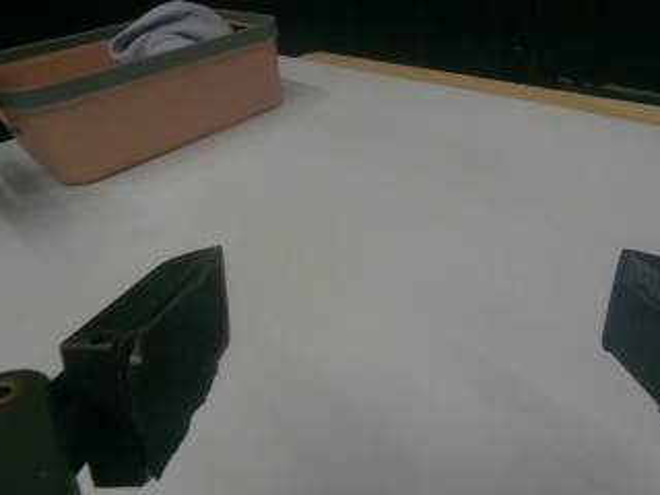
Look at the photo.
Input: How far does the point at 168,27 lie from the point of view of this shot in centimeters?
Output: about 47.1 cm
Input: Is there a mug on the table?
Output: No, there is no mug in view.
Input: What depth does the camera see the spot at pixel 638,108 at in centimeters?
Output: about 44.0 cm
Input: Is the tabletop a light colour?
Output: Yes, it's pale grey or white.
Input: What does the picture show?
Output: Two dark gripper jaws are over a pale tabletop, with a pinkish, grey-rimmed bin holding bluish-grey fabric at the upper left.
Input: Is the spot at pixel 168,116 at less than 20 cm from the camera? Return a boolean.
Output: false
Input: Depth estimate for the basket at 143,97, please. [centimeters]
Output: about 41.2 cm
